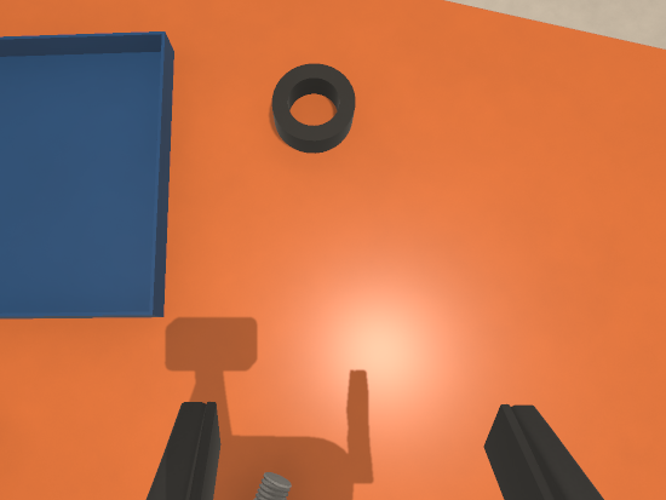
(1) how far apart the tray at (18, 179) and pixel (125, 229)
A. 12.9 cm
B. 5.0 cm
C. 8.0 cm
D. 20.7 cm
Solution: C
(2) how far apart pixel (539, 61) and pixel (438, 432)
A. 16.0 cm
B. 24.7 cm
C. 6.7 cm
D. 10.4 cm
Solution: B
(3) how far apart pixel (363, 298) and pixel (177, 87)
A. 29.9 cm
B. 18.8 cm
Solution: B
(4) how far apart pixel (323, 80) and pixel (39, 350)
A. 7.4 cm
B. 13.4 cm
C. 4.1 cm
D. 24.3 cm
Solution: D
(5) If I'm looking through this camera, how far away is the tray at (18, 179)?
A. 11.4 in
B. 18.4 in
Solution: A
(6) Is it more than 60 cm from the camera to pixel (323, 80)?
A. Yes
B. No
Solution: B
